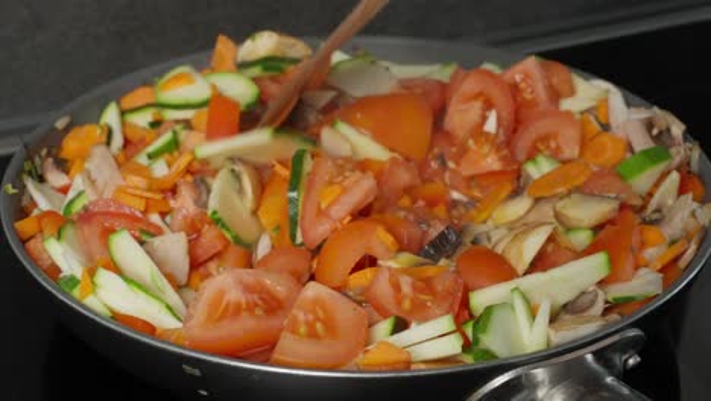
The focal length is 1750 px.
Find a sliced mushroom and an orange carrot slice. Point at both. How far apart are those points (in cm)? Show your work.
Sliced mushroom: at (585, 210), depth ~ 74.8 cm
Orange carrot slice: at (561, 179), depth ~ 77.5 cm
Gap in the image plane ~ 1.5 cm
Depth gap = 77.5 - 74.8 = 2.7 cm
Distance = sqrt(gap in the image plane**2 + depth gap**2) = sqrt(1.5**2 + 2.7**2) = 3.1 cm
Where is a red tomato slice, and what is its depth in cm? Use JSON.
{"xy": [239, 312], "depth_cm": 69.0}
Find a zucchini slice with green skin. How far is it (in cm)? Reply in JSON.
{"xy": [546, 284], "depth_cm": 71.2}
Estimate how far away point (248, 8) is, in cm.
94.5
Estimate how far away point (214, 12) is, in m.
0.94
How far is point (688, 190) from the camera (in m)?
0.79
